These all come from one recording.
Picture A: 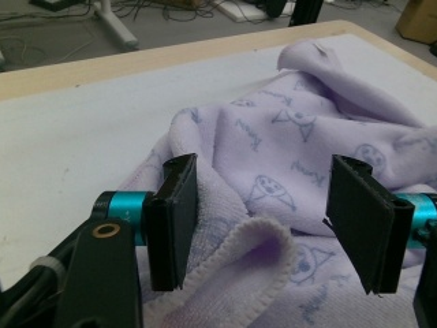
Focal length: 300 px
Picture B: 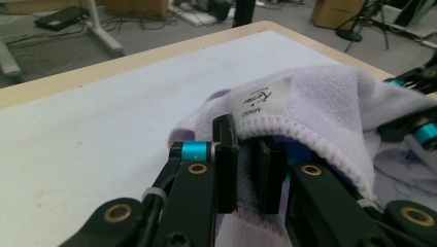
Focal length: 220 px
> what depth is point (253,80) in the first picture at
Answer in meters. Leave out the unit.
0.304
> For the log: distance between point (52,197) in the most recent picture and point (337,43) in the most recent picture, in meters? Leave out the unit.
2.529
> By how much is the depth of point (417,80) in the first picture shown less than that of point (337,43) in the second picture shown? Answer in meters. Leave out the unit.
1.816
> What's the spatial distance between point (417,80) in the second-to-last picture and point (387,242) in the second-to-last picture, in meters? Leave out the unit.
0.387
